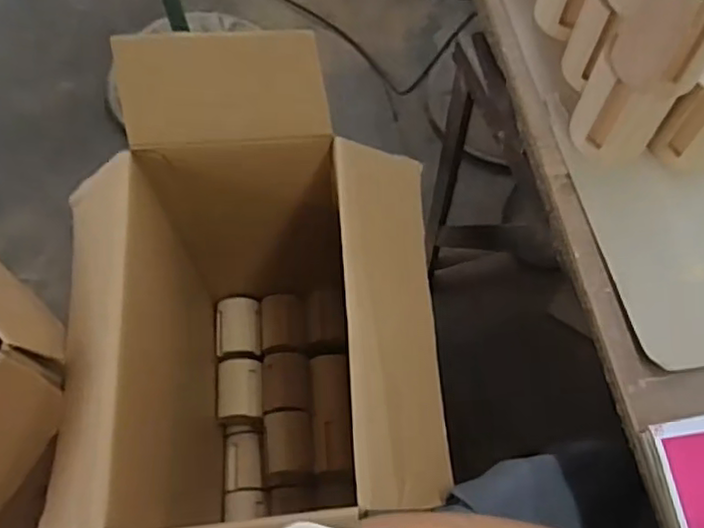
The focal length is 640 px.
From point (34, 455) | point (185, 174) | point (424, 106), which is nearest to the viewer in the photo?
point (34, 455)

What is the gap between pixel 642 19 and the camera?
522 mm

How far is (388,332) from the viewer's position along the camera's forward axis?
723mm

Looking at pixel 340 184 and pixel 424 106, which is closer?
pixel 340 184

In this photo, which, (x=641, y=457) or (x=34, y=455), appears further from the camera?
(x=34, y=455)

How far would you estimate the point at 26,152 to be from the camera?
1.539 metres

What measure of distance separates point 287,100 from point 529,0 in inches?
11.36

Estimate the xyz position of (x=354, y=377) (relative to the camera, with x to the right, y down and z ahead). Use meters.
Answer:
(0.004, 0.124, 0.682)

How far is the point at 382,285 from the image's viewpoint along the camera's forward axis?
2.466ft

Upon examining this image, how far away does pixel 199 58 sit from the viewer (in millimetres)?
738

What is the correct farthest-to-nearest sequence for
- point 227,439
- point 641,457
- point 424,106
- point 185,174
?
point 424,106 → point 227,439 → point 185,174 → point 641,457

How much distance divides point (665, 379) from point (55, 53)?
1583 millimetres

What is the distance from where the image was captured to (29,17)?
1688mm

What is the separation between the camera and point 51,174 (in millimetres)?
1512

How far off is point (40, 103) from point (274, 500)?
1.085 m

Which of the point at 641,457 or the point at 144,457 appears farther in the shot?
the point at 144,457

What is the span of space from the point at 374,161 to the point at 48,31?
3.991 ft

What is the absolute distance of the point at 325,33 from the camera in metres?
1.646

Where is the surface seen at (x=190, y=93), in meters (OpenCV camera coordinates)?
(-0.178, -0.186, 0.765)

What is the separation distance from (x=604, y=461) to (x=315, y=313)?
0.567 metres

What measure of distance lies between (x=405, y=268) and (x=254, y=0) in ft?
3.643

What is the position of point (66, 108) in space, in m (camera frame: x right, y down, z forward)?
(-0.645, -0.344, 1.575)

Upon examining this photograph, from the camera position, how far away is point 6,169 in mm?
1523
